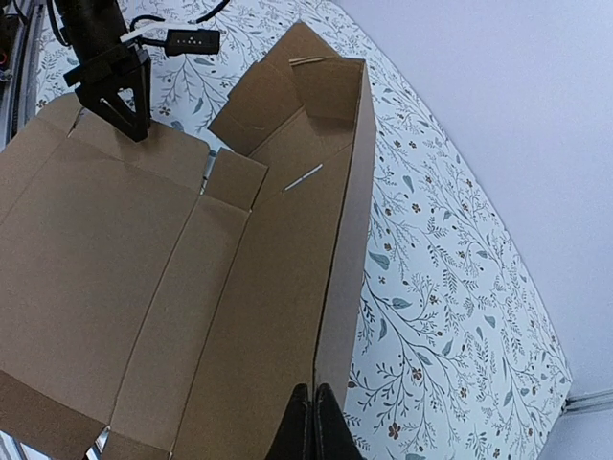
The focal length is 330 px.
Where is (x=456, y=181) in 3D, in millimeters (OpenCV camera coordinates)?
(278, -87, 565)

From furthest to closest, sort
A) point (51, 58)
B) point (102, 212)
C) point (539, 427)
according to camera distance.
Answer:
point (539, 427), point (51, 58), point (102, 212)

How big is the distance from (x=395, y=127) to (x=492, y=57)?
25.0 cm

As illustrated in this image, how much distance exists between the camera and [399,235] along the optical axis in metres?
0.438

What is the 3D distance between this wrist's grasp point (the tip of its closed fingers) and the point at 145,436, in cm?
22.3

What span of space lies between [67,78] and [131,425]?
0.994 feet

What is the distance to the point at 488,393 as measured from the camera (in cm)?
38.3

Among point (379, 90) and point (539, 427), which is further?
point (379, 90)

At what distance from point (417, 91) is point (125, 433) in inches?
30.34

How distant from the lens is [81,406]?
0.202 metres

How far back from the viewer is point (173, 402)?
24.1 cm

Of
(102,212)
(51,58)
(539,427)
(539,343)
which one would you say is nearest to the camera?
(102,212)

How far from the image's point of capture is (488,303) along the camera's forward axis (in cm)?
46.1

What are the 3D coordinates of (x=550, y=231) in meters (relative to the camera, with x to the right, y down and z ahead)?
(0.458, 0.006, 0.501)

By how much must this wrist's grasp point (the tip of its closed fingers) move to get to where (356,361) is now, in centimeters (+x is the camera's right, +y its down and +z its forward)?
(5.2, 9.2, 23.8)

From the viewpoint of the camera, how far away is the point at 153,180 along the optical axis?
12.76 inches

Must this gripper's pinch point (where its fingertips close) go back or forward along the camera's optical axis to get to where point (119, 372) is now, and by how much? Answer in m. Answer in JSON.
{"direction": "forward", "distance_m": 0.139}

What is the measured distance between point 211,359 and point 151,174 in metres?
0.204

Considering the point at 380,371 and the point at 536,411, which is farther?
the point at 536,411

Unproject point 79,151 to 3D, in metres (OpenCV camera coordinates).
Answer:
(-0.253, -0.084, 0.295)

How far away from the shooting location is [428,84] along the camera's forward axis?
0.632 metres

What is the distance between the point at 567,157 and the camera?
44.0cm

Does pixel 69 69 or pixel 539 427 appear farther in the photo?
pixel 539 427

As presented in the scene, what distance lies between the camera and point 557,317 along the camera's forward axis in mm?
511

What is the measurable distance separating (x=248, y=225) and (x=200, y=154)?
100 mm

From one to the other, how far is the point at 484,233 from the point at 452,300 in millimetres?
180

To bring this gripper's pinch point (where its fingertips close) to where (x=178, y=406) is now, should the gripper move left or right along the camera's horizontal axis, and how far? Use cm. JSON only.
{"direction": "left", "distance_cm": 11.4}
